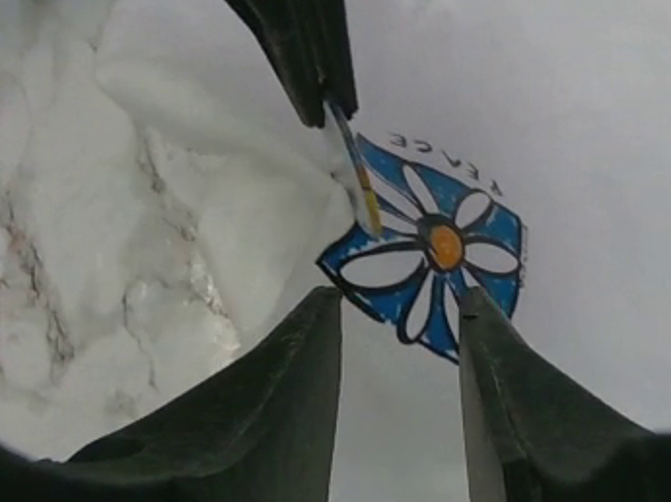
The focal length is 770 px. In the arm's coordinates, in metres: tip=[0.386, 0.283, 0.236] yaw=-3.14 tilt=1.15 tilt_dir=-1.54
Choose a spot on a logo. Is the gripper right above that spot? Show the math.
Logo: pixel (452, 240)
Where the gripper would land: (426, 344)
Gap right in the image ≈ 0.008 m
Gap up in the image ≈ 0.033 m
Image right, in the arm's axes = (cos(yaw), sin(yaw)) = (cos(-3.14), sin(-3.14)) = (-1.000, -0.002)
Image up, in the arm's axes = (-sin(yaw), cos(yaw)) = (0.002, -1.000)
Move = gap right × image right + gap up × image up = 0.008 × (-1.000, -0.002) + 0.033 × (0.002, -1.000) = (-0.008, -0.033) m
Goal = tip + move = (0.386, 0.283) + (-0.008, -0.033) = (0.378, 0.250) m
Distance to move = √((-0.008)² + (-0.033)²) = 0.034 m
Lined up (within 0.02 m)? 0.034 ≥ 0.02, so no
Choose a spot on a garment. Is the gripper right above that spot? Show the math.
Garment: pixel (590, 148)
Where the gripper would land: (426, 344)
Gap right in the image ≈ 0.072 m
Gap up in the image ≈ 0.108 m
Image right, in the arm's axes = (cos(yaw), sin(yaw)) = (cos(-3.14), sin(-3.14)) = (-1.000, -0.002)
Image up, in the arm's axes = (-sin(yaw), cos(yaw)) = (0.002, -1.000)
Move = gap right × image right + gap up × image up = 0.072 × (-1.000, -0.002) + 0.108 × (0.002, -1.000) = (-0.072, -0.108) m
Goal = tip + move = (0.386, 0.283) + (-0.072, -0.108) = (0.314, 0.175) m
Distance to move = √((-0.072)² + (-0.108)²) = 0.130 m
Lined up (within 0.02 m)? 0.130 ≥ 0.02, so no
